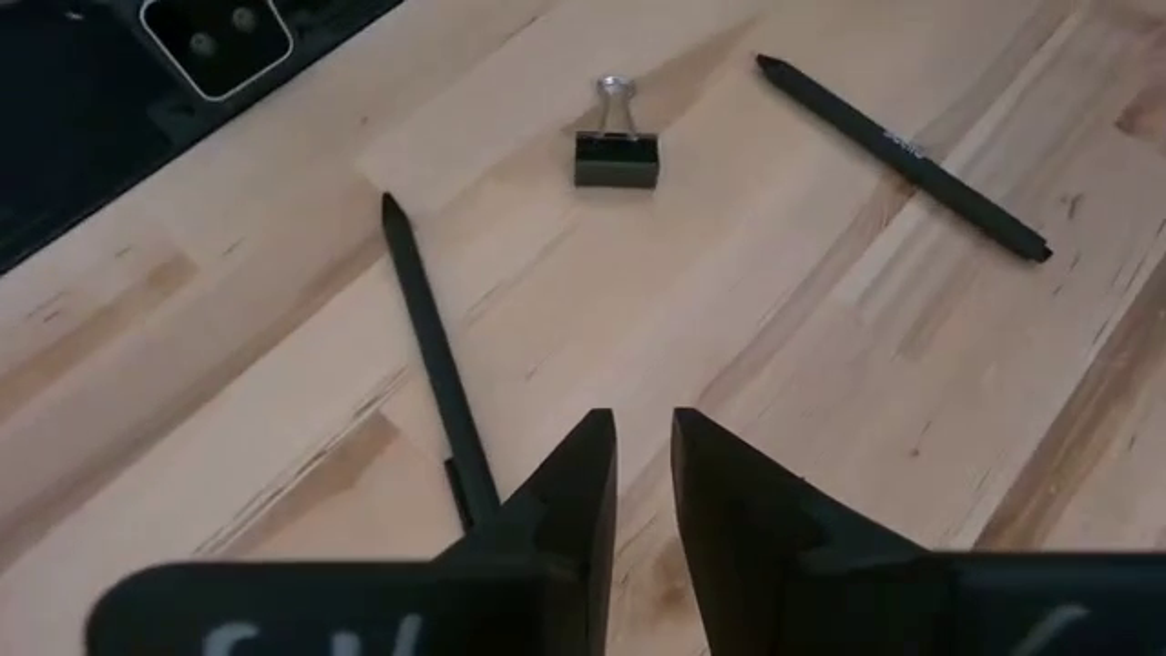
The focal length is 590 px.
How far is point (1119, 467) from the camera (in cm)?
20.2
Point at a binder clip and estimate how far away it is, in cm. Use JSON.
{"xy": [616, 155], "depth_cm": 22.7}
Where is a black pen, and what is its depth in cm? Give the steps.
Location: (888, 146)
Edge pixels: (757, 56), (1047, 258)
Apparent size = sqrt((1047 - 757)**2 + (258 - 56)**2) = 353 px
Real size ~ 14.0 cm
Distance from the camera = focal length * real size / apparent size = 590 * 14.0 / 353 = 23.4 cm
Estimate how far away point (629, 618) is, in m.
0.18
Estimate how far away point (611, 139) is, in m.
0.23
